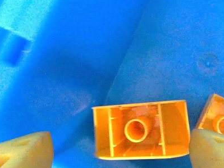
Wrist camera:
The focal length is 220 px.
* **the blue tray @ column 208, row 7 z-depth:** 0.175 m.
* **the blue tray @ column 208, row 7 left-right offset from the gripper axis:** Right: 0.071 m.
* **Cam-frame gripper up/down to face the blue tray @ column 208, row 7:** Up.
